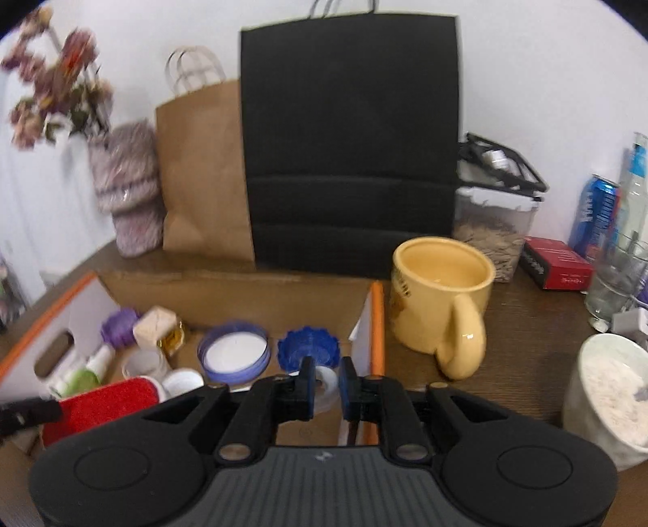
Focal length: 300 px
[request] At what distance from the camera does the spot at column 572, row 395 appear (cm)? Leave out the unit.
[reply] 15.2
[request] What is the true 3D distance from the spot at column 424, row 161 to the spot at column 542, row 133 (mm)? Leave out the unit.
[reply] 230
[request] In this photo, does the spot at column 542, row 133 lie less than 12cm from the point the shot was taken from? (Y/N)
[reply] N
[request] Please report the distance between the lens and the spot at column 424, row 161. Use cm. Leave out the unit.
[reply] 28.5
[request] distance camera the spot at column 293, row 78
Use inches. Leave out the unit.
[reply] 10.6
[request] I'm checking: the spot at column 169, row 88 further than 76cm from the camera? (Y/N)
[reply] N
